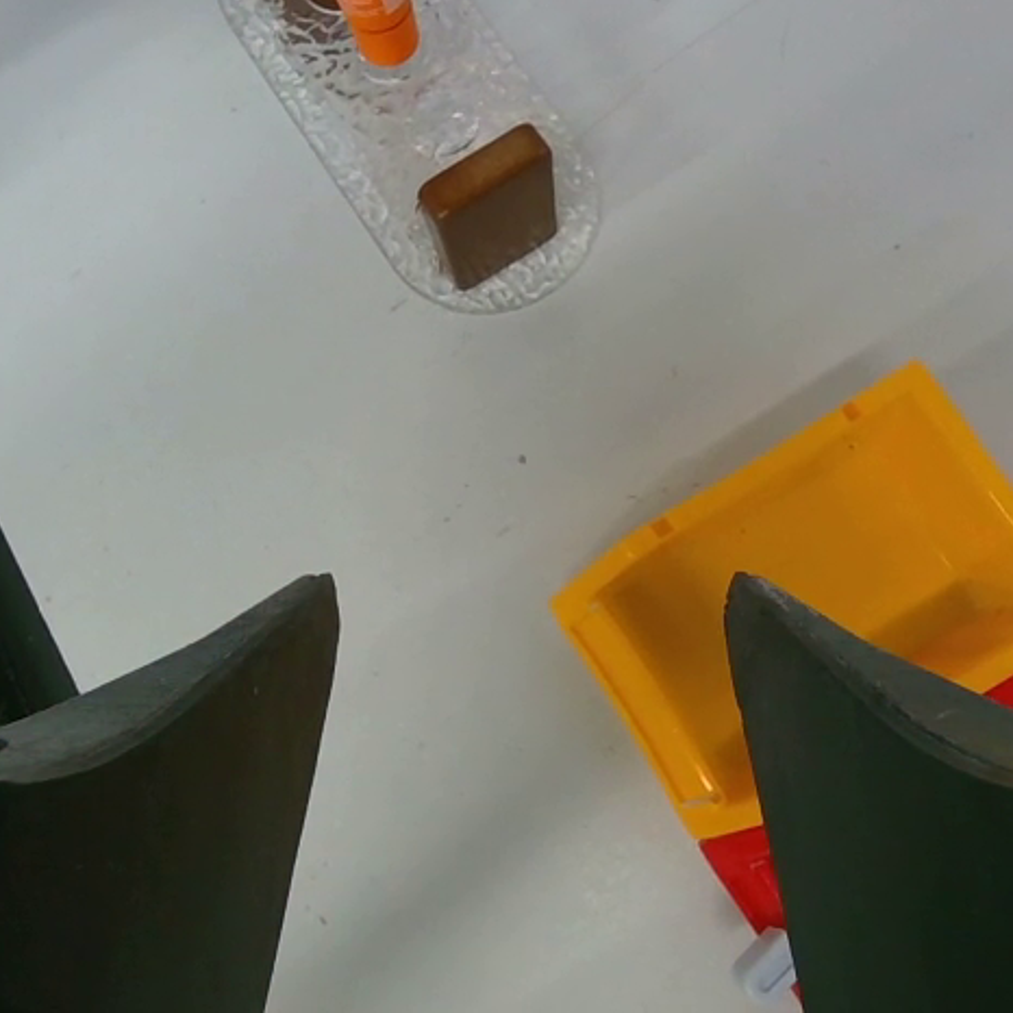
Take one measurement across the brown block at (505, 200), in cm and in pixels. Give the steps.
True size ≈ 5.9 cm
Edges: (440, 240), (553, 171)
Size in the image = √((553 − 440)² + (240 − 171)²) = 132 px
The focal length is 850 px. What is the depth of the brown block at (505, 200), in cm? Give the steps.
Depth = focal length × true size / size in the image = 850 × 5.9 / 132 = 38.0 cm
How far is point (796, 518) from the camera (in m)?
0.404
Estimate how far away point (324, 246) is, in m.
0.449
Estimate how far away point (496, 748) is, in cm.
39.9
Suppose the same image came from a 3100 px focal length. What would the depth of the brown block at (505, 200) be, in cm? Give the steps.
Depth = focal length × true size / size in the image = 3100 × 5.9 / 132 = 138.6 cm
